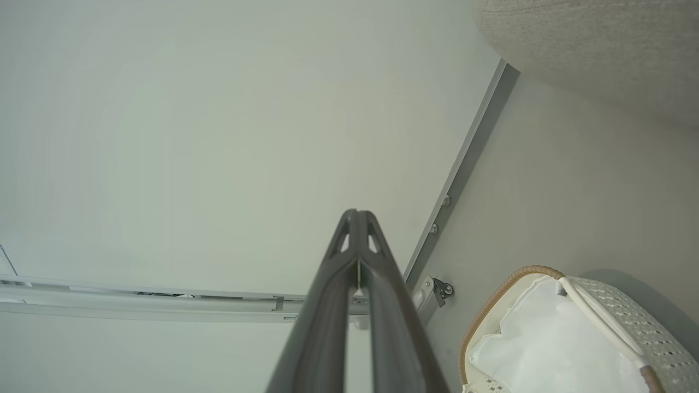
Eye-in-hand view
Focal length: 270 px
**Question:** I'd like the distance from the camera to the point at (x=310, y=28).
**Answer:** The camera sees the point at (x=310, y=28) at a depth of 0.519 m.

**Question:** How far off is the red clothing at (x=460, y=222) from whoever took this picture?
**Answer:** I can't find the red clothing in this picture.

